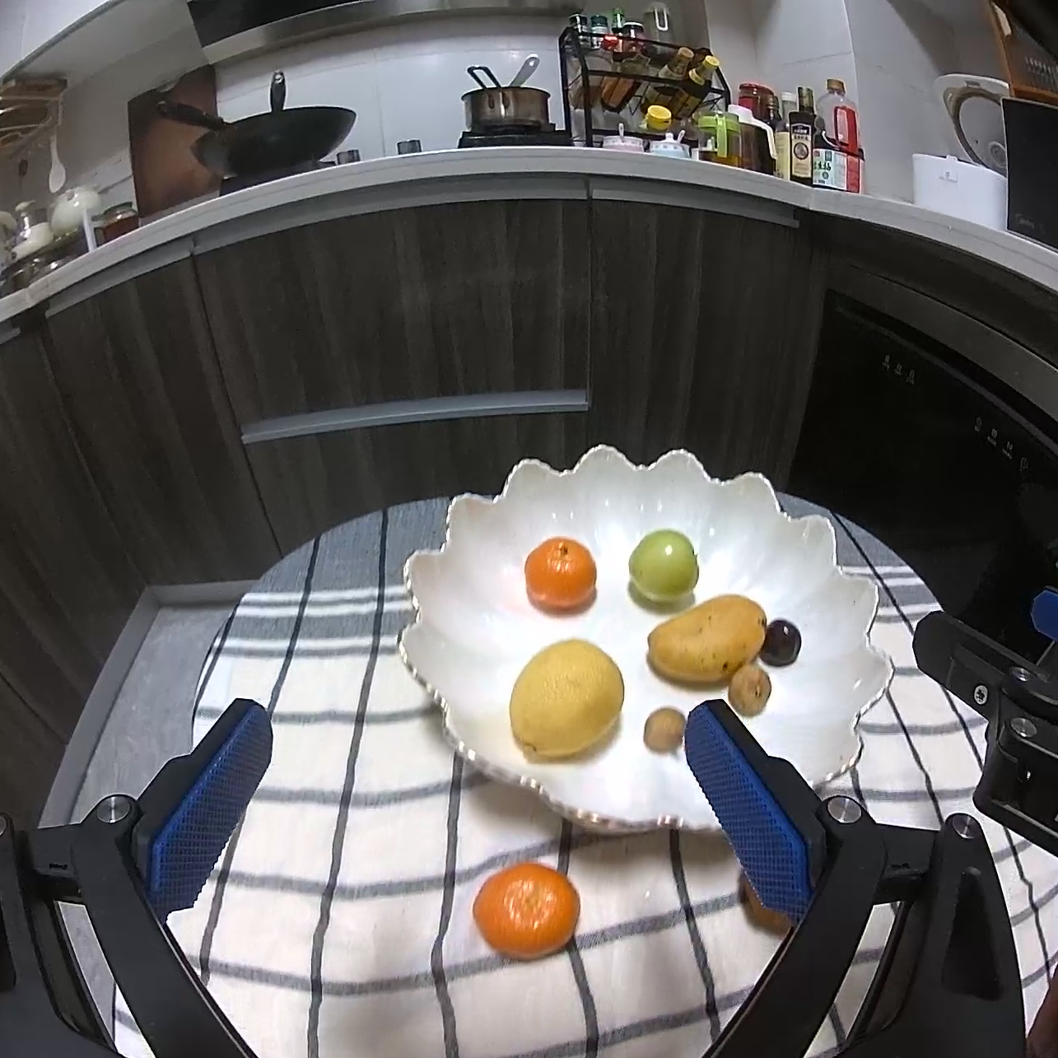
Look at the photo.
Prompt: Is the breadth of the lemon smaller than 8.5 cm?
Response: Yes.

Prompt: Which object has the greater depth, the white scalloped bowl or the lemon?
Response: Comparing the lemon and the white scalloped bowl, the more distant object is the white scalloped bowl.

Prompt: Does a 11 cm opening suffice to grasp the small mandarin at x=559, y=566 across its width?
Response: Yes.

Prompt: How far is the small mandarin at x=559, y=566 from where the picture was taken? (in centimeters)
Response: The z-distance from the camera to the small mandarin at x=559, y=566 is 31.9 cm.

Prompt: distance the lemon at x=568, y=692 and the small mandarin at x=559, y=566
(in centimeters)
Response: In the real scene, the lemon at x=568, y=692 and the small mandarin at x=559, y=566 are separated by 10.6 cm, point to point.

